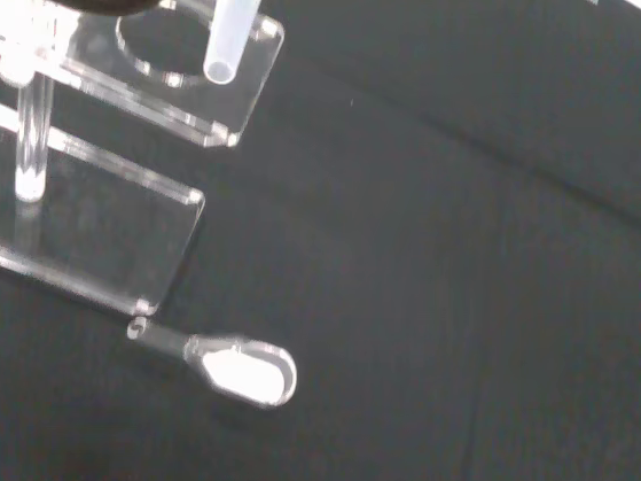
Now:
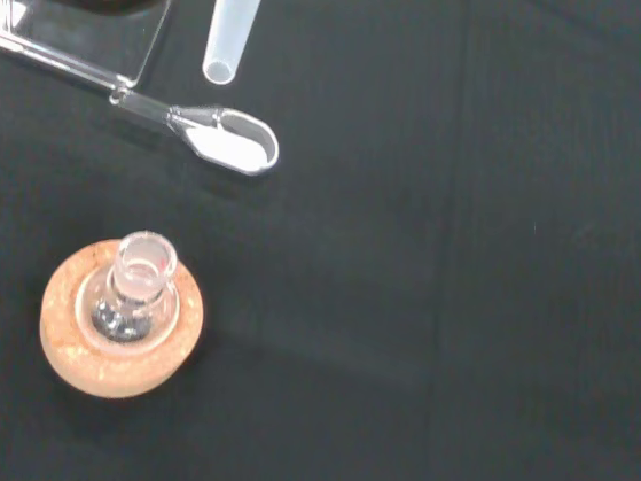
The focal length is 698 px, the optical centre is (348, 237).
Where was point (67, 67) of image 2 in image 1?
[86, 292]
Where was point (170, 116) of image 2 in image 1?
[188, 347]
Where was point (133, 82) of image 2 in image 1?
[153, 308]
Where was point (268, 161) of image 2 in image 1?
[285, 391]
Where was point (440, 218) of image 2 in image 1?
[465, 443]
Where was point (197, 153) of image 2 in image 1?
[213, 384]
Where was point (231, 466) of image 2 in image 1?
out of view
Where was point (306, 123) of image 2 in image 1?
[328, 338]
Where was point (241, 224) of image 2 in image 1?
[252, 463]
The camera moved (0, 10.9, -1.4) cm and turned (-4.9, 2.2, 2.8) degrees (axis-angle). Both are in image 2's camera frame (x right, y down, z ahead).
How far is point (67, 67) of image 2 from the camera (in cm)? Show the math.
Match in image 1: (86, 292)
Lens distortion: small
With the camera's turn undone = (86, 292) rotated by (4.9, -2.2, -2.8) degrees = (58, 246)
Parallax in y = 246 - 67 = 179 px
Pixels from centre = 246 - 237 = 9 px
Depth = (focal length * move down - pixels from centre * move ahead) / parallax = (698 * 10.9 - 9 * (-1.4)) / 179 = (7608.2 - (-12.6)) / 179 = 7620.8 / 179 = 42.6 cm
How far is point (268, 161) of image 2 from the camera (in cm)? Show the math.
Match in image 1: (285, 391)
Lens distortion: small
With the camera's turn undone = (285, 391) rotated by (4.9, -2.2, -2.8) degrees = (265, 333)
Parallax in y = 333 - 161 = 172 px
Pixels from centre = 333 - 237 = 96 px
Depth = (focal length * move down - pixels from centre * move ahead) / parallax = (698 * 10.9 - 96 * (-1.4)) / 172 = (7608.2 - (-134.4)) / 172 = 7742.6 / 172 = 45.0 cm
